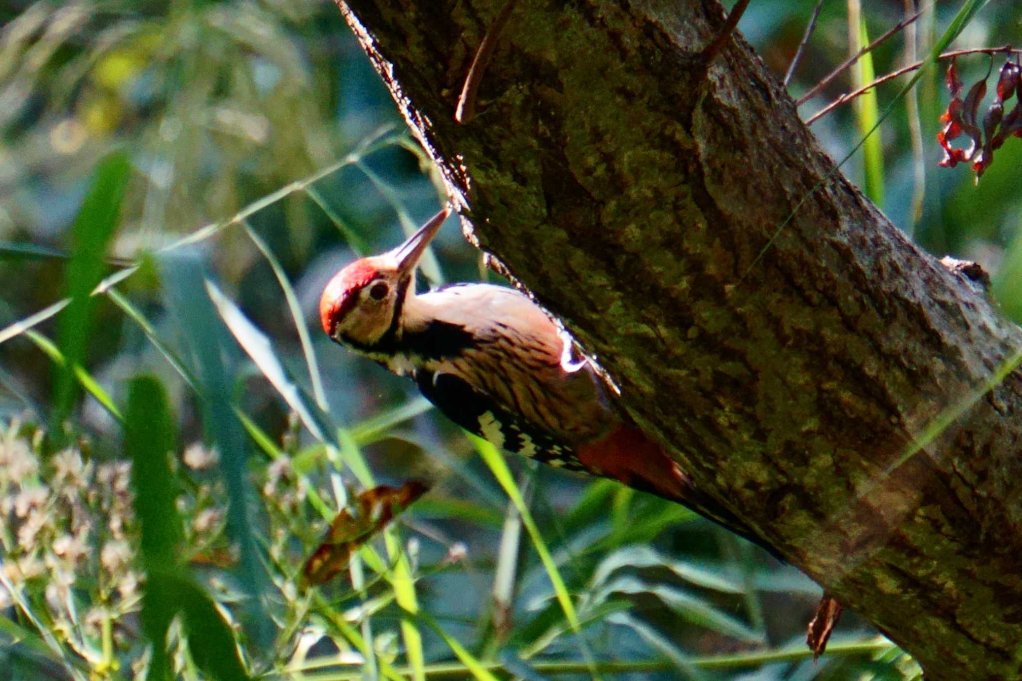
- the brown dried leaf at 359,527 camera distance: 57 cm.
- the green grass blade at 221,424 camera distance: 49 cm.
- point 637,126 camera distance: 48 cm.
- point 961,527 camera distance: 55 cm.
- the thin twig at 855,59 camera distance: 56 cm.
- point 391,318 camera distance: 76 cm.
